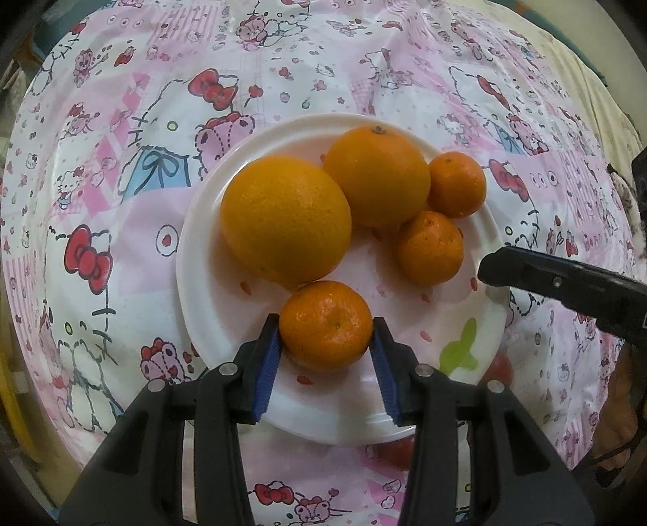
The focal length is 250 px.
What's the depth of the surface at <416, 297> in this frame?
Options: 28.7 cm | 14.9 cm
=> 14.9 cm
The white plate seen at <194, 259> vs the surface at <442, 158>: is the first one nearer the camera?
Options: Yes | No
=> Yes
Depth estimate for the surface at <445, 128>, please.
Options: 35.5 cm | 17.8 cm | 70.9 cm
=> 17.8 cm
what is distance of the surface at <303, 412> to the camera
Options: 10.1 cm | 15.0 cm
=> 10.1 cm
